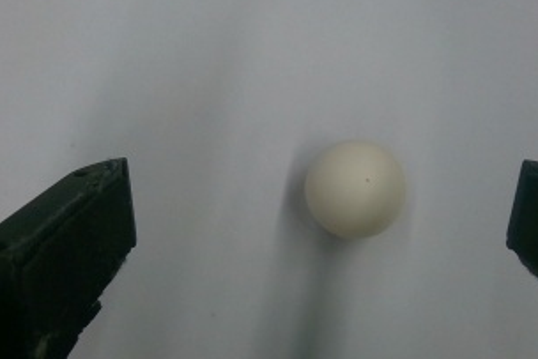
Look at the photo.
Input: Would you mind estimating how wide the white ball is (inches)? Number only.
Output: 1.5
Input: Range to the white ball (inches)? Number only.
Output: 5.3
